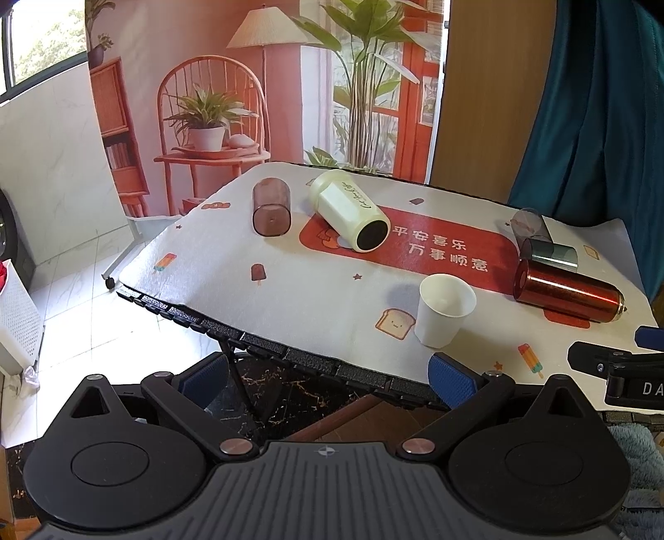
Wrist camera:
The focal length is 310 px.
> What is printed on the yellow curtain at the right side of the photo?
The curtain is teal, not yellow, and it looks plain.
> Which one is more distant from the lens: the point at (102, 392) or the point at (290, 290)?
the point at (290, 290)
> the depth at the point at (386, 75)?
69.3 centimeters
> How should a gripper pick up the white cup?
Grip it gently around its sides and keep it upright, so that it isn't crushed or tipped.
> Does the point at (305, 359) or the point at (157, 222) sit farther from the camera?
the point at (157, 222)
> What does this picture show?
A black gripper faces a tilted-looking table with a light, patterned cover holding several cups and bottle-like containers, with a mural of a chair and plants and a teal curtain behind it.
